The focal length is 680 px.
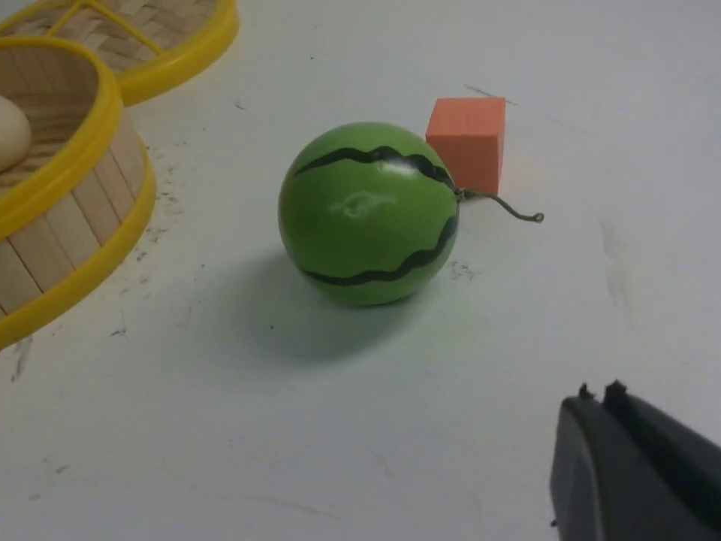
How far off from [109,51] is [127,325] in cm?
27.1

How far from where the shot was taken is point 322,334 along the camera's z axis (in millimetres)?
300

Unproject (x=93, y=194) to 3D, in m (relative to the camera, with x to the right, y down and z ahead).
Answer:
(-0.130, -0.037, 0.328)

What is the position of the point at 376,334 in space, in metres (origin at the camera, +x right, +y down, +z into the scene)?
(0.007, 0.028, 0.298)

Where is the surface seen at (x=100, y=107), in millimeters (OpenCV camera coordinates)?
(-127, -80, 329)

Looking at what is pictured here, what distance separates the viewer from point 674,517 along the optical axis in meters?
0.083

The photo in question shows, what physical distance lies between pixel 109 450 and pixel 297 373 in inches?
3.18

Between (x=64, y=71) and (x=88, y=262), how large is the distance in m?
0.152

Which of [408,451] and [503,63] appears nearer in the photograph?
[408,451]

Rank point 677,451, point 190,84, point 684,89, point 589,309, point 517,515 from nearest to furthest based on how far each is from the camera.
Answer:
point 677,451
point 517,515
point 589,309
point 684,89
point 190,84

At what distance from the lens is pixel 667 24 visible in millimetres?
437

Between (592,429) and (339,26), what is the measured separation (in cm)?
47.2

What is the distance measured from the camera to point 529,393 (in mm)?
266

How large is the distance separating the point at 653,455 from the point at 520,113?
33.7 cm

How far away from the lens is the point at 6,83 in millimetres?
438

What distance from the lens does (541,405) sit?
262 mm

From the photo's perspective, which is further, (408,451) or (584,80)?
(584,80)

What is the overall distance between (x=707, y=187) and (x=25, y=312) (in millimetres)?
333

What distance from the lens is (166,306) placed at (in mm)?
326

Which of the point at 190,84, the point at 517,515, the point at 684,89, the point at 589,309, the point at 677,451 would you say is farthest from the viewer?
the point at 190,84

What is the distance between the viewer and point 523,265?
1.038ft

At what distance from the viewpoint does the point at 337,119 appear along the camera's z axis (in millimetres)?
430

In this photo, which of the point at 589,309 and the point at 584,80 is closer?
the point at 589,309
